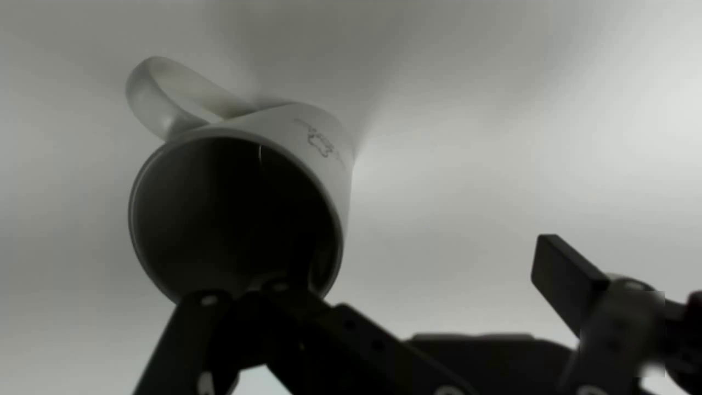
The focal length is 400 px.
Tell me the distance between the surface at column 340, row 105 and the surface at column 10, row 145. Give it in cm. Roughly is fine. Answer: around 24 cm
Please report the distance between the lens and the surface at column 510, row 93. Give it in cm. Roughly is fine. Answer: around 24 cm
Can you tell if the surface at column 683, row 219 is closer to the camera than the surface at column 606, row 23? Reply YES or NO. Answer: NO
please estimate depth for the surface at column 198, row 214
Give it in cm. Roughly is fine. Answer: around 19 cm
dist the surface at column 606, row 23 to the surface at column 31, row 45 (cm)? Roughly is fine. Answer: around 34 cm
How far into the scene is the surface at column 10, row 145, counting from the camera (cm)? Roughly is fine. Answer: around 28 cm
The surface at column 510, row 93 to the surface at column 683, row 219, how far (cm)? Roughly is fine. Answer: around 14 cm
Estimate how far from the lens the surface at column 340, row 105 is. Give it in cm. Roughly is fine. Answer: around 25 cm
